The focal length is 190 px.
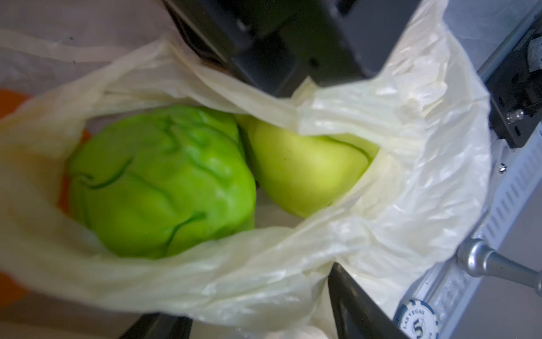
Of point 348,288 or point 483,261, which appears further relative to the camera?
point 483,261

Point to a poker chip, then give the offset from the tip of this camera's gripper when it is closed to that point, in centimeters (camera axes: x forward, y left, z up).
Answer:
(416, 323), offset (6.0, -12.5, -6.8)

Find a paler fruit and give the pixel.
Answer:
(304, 173)

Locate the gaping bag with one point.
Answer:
(381, 219)

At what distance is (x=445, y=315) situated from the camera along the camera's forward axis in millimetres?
165

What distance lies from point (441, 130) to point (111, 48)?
181 millimetres

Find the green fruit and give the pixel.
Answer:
(161,188)

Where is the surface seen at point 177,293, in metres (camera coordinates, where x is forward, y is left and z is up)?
(0.063, 0.029, -0.039)

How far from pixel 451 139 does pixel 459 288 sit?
6.33 inches

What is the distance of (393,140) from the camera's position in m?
0.081

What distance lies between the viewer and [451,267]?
17.0 cm

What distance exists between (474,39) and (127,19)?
0.309 m

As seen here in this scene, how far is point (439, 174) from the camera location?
0.093 meters

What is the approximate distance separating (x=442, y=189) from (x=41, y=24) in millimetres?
219

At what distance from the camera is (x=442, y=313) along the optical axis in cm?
16.4

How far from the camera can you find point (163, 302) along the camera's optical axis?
0.204 feet

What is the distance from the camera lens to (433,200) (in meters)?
0.094

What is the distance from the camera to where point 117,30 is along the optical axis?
0.107m

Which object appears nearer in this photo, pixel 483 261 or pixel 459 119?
pixel 459 119

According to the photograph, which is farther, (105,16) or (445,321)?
(445,321)

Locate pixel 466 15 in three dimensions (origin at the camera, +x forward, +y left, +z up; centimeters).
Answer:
(19.3, -20.6, 14.4)
